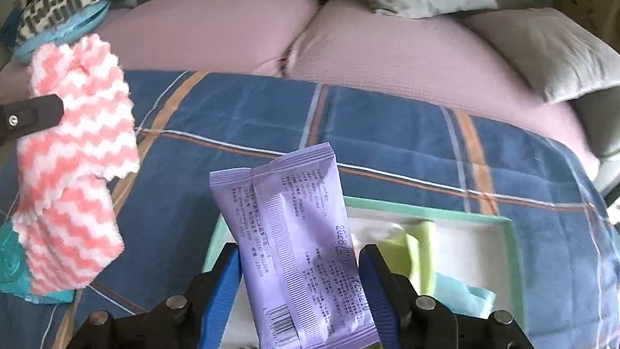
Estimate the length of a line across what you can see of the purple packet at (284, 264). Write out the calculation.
Physical size: about 5.0 cm
Edges: (243, 275), (352, 246)
Size in the image = sqrt((352 - 243)^2 + (275 - 246)^2) = 113 px
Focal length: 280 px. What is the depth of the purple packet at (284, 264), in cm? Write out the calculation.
Depth = focal length * physical size / size in the image = 280 * 5.0 / 113 = 12.4 cm
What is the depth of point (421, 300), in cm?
7.4
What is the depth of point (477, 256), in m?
0.231
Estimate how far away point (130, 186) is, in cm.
28.9
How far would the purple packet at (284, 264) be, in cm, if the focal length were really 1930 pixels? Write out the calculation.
Depth = focal length * physical size / size in the image = 1930 * 5.0 / 113 = 85.4 cm
